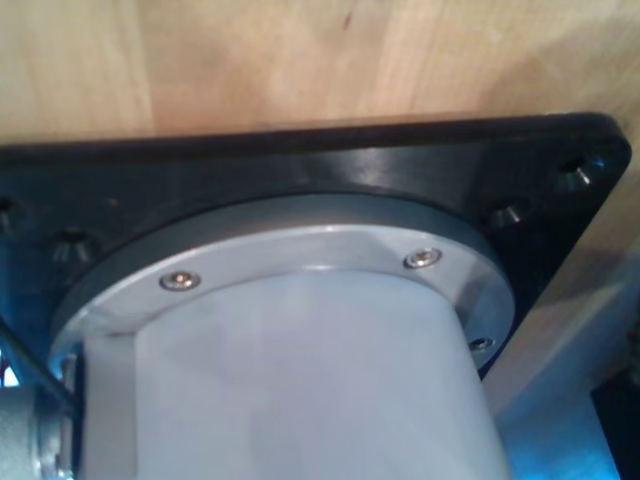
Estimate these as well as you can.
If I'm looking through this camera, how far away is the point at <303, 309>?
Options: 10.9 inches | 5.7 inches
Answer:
5.7 inches
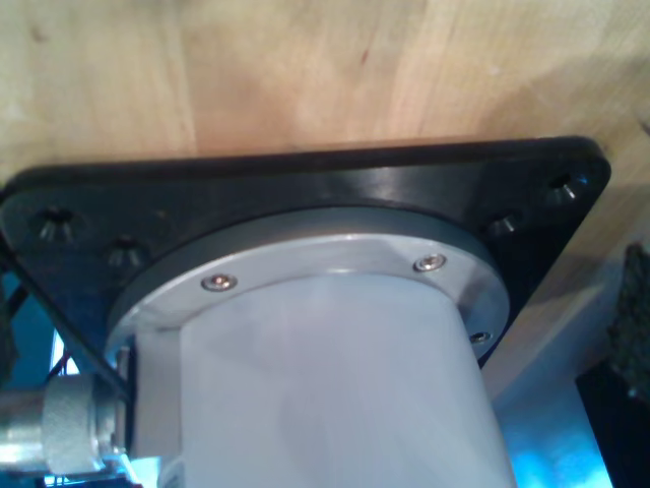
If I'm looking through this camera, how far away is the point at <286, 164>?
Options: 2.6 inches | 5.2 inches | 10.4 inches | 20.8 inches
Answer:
5.2 inches
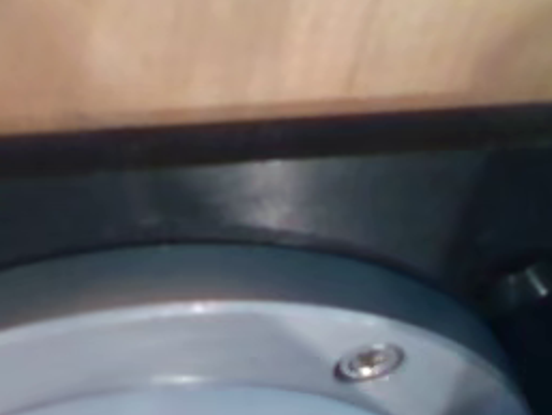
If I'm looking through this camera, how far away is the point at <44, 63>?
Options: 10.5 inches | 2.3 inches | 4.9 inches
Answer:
4.9 inches
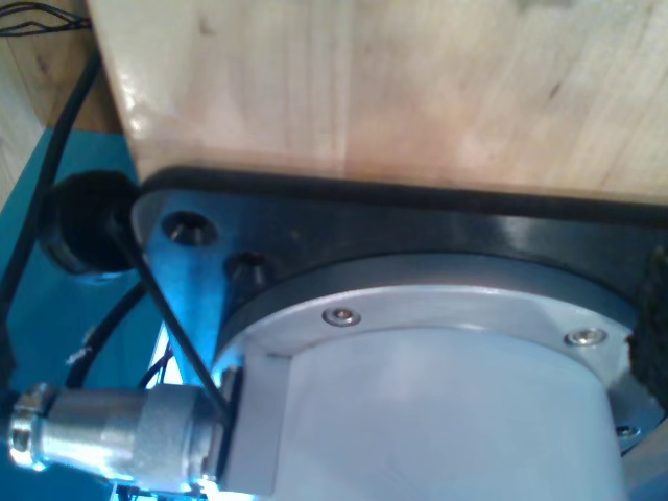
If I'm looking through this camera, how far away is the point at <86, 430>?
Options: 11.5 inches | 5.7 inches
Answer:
5.7 inches
